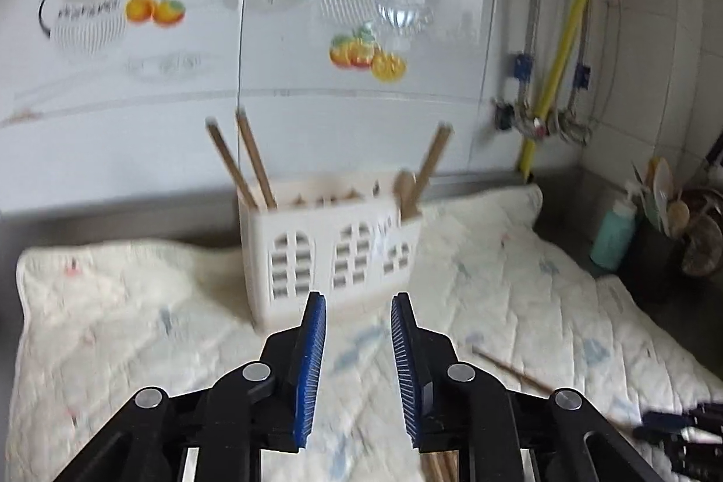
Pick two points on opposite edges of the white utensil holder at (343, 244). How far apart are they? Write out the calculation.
Real size ≈ 14.8 cm
Opposite edges: (323, 176), (342, 314)
Size in pixels = √((342 − 323)² + (314 − 176)²) = 139 px
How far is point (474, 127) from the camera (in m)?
0.500
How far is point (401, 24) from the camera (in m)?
0.388
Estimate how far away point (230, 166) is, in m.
0.250
